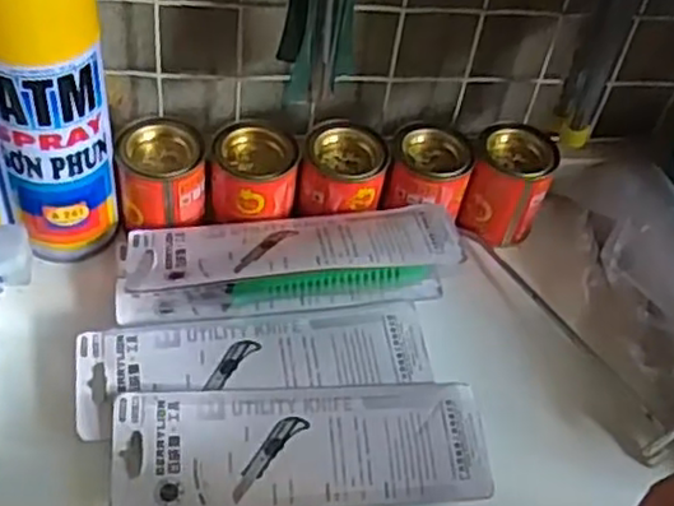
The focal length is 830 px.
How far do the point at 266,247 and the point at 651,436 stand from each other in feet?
0.81

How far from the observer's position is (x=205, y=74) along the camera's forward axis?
1.859 feet

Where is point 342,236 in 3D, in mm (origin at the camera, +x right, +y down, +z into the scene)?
(3, -10, 499)

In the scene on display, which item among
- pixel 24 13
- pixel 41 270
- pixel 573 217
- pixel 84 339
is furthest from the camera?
pixel 573 217

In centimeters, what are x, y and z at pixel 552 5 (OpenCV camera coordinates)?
(14.2, -16.3, 55.4)

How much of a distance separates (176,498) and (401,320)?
0.541ft

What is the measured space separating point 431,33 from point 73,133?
0.838ft

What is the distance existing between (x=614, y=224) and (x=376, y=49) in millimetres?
202

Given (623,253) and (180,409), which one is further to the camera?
(623,253)

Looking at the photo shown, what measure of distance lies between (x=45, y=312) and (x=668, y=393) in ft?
1.23

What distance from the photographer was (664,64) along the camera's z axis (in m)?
0.60

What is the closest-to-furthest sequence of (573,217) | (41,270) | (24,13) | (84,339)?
(24,13), (84,339), (41,270), (573,217)

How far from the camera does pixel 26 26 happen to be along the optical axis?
409 millimetres

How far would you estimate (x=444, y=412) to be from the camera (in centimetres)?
45.6

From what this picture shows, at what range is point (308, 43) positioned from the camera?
0.46 meters

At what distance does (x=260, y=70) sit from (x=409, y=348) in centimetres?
21.7

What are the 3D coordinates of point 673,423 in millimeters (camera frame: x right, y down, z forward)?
(196, 99, 483)

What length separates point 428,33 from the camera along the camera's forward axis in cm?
57.4

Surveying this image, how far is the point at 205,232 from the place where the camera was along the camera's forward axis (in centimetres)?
51.1

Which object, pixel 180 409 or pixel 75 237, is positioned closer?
pixel 180 409

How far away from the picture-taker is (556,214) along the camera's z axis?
59.8 centimetres

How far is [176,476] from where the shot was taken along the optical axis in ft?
1.39

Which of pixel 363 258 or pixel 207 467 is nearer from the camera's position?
pixel 207 467
